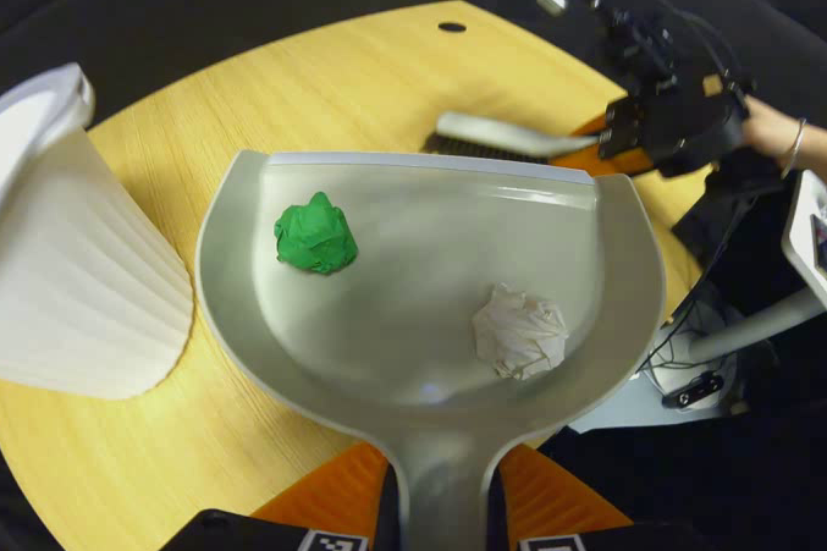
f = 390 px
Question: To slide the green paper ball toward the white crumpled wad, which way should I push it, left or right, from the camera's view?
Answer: right

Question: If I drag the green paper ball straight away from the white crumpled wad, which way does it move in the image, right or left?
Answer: left

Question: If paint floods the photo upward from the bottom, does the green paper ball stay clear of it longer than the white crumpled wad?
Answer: yes

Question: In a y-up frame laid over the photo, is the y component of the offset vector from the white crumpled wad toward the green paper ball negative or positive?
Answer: positive

